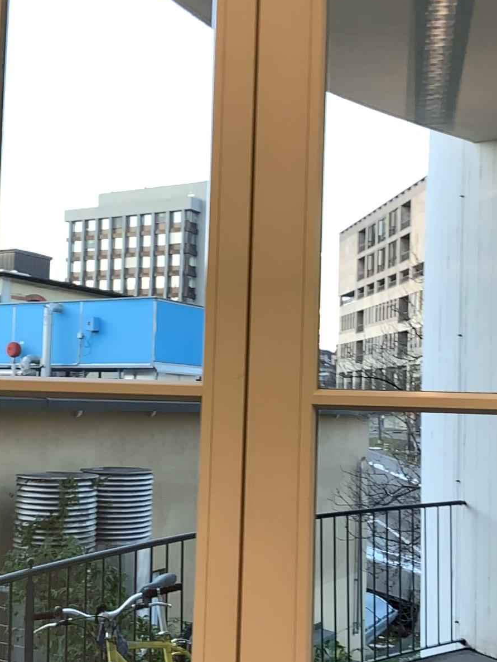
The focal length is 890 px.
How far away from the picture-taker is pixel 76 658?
2.65 meters

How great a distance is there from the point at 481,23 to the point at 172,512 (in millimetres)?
2639

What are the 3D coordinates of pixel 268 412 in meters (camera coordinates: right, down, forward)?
(0.03, 0.12, 1.31)

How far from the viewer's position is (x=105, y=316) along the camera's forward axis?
9.38ft

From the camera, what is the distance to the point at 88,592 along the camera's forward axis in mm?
2743

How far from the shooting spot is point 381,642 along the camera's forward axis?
2.66 m

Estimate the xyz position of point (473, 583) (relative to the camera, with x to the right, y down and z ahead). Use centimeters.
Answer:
(79, 88, 311)

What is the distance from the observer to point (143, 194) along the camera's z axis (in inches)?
126

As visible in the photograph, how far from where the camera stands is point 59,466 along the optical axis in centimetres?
252

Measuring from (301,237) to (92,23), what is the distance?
65.0 inches

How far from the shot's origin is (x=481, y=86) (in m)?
4.81

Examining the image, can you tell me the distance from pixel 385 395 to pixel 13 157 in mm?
1331

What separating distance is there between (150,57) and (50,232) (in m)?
1.10

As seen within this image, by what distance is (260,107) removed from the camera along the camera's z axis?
1.35m

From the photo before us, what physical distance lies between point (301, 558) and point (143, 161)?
217 centimetres

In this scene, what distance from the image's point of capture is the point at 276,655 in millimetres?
1270

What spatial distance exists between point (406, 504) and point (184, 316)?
47.9 inches

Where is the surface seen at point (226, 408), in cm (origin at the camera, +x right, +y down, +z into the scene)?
(-3, 11, 131)
